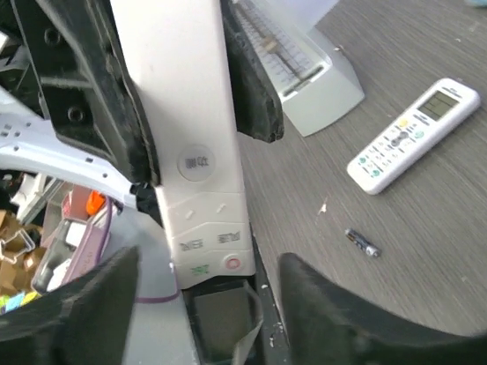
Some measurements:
fingertips → the dark battery: 10.9 inches.
the remote control @ column 447, row 103 along-axis distance ahead of gripper: 8.9 inches.
the remote control @ column 447, row 103 lateral side vs the fingertips: Right.
